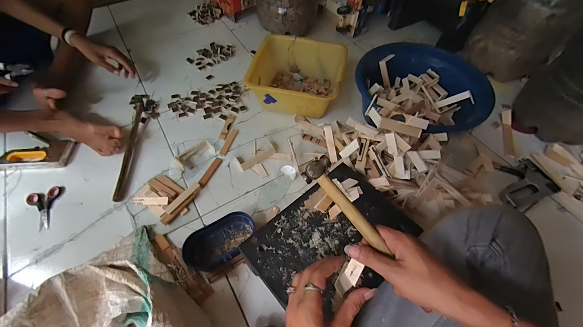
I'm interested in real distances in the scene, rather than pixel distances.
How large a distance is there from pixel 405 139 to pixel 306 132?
307 millimetres

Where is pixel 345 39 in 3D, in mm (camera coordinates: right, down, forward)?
(214, -490, 1032)

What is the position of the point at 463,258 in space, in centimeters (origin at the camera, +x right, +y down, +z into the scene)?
(26.1, 14.5, 39.7)

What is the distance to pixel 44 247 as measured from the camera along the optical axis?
58.2 centimetres

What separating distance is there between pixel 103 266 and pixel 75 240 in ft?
0.795

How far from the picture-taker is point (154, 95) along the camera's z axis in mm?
850

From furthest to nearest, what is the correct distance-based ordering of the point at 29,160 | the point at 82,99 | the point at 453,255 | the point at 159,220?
the point at 82,99 → the point at 29,160 → the point at 159,220 → the point at 453,255

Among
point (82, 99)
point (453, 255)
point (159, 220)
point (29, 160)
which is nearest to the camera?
point (453, 255)

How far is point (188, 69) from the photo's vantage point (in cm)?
91.5

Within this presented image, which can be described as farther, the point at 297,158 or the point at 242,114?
the point at 242,114

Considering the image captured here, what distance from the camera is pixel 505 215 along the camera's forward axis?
1.302 ft

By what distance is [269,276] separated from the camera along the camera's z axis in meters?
0.436

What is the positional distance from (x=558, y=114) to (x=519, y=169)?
0.581 ft

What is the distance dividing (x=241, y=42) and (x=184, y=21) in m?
0.277

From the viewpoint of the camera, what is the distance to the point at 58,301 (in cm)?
41.1

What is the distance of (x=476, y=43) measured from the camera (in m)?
0.872

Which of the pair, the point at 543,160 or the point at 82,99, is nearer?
the point at 543,160

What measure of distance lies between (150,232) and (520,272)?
2.251 ft

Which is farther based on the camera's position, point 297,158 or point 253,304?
point 297,158

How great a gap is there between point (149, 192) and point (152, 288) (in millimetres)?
314

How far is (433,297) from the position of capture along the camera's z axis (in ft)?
0.945

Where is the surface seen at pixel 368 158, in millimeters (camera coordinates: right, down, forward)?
(174, -12, 593)

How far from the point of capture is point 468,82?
2.368 feet
